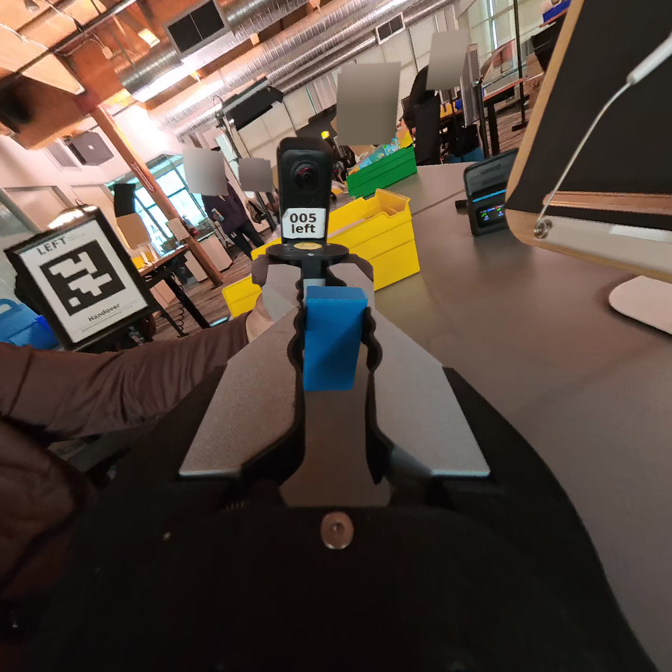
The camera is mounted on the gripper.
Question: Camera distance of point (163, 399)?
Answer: About 13.8 inches.

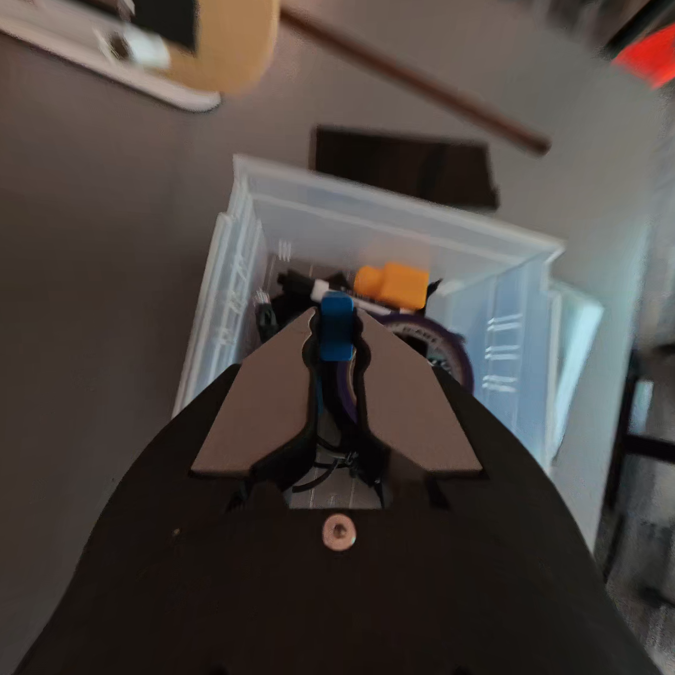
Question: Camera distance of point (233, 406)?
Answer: About 3.1 inches.

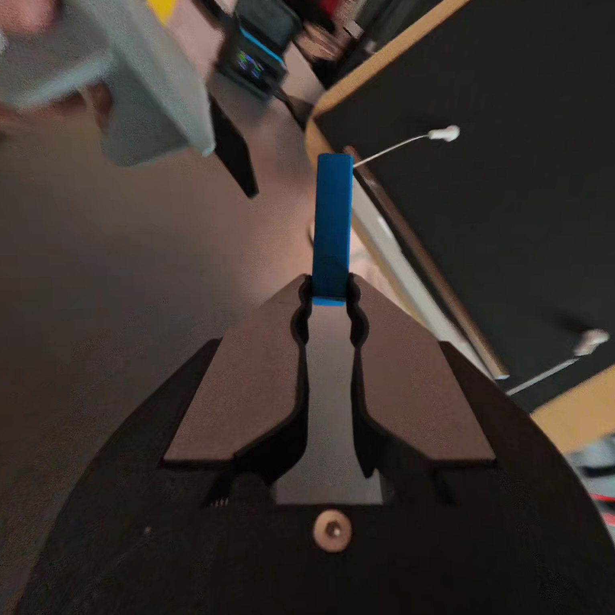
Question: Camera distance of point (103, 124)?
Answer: About 6.4 inches.

